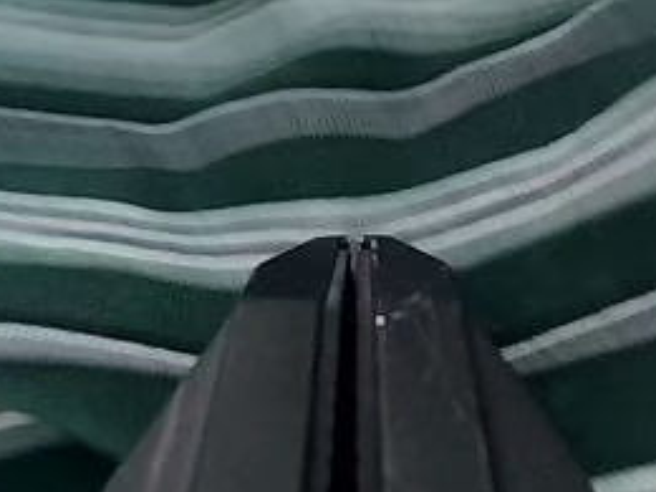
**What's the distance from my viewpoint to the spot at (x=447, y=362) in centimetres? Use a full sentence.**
In camera coordinates, the spot at (x=447, y=362) has a depth of 7 cm.

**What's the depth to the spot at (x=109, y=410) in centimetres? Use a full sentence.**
The depth at the spot at (x=109, y=410) is 10 cm.

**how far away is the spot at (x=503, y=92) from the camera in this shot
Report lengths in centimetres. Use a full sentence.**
The spot at (x=503, y=92) is at a depth of 11 cm.

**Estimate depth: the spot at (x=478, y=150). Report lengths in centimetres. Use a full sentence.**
The image puts the spot at (x=478, y=150) at a depth of 11 cm.

